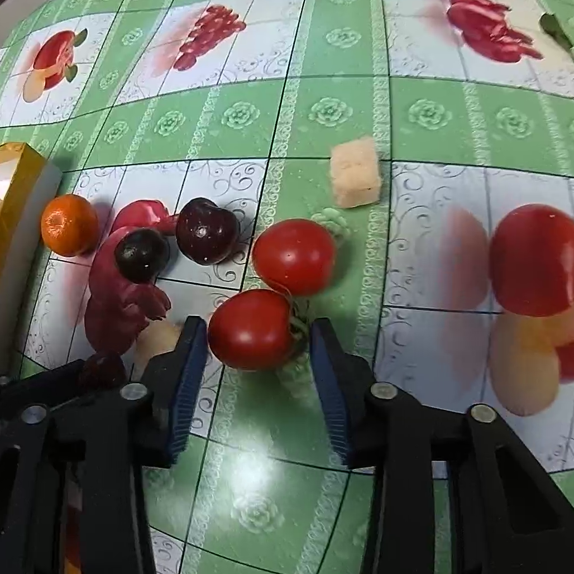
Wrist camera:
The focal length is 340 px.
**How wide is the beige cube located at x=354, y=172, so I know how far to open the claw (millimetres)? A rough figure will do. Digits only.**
20

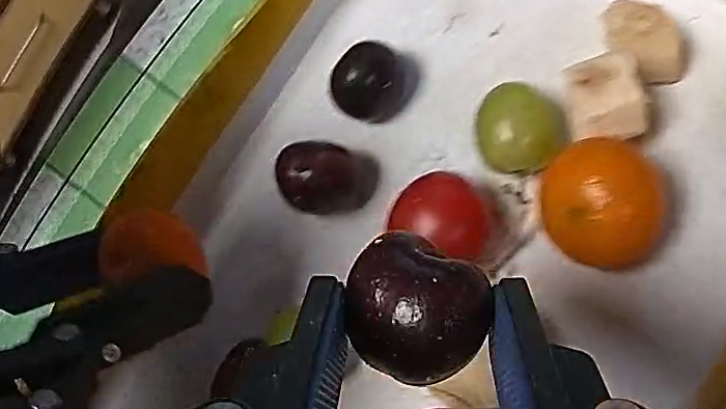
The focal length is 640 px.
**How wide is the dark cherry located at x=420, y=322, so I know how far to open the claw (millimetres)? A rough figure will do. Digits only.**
28

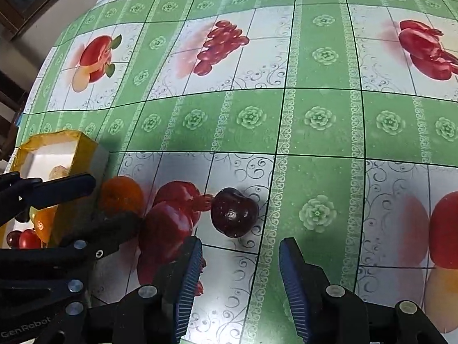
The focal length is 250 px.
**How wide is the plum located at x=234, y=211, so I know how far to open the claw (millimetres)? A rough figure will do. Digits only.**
28

